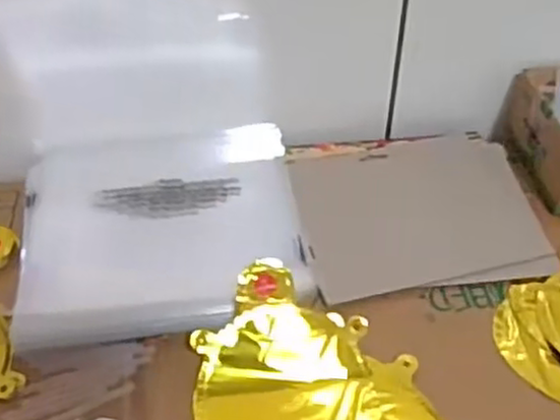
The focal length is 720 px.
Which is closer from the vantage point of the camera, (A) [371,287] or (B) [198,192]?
(A) [371,287]

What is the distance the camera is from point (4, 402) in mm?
490

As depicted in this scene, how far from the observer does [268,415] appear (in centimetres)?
48.2

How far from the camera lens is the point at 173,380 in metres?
0.503

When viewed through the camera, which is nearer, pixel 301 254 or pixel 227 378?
pixel 227 378

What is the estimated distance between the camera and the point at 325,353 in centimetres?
51.9

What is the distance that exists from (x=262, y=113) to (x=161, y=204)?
140 mm

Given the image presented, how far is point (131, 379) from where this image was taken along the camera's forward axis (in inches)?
20.06

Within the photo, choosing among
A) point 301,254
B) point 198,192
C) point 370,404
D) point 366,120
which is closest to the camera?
point 370,404

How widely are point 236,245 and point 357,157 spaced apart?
0.160 meters

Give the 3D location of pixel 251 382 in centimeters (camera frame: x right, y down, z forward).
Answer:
(-2.0, 12.0, 50.0)

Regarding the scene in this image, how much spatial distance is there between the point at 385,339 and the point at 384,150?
0.220 metres

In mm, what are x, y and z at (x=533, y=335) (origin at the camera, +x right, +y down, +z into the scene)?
(187, 92, 536)

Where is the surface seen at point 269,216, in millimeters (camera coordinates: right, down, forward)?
(-8, 5, 602)

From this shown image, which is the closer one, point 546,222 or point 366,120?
point 546,222

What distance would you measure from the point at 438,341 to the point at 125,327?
235mm

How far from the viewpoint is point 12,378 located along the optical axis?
1.657 feet

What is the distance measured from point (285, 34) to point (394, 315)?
265mm

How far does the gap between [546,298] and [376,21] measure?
27.2 cm

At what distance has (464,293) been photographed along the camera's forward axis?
22.20 inches

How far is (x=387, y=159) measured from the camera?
66.7 cm

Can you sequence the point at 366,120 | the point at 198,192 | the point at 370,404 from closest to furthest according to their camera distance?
the point at 370,404 < the point at 198,192 < the point at 366,120

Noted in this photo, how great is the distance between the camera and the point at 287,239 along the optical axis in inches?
23.33
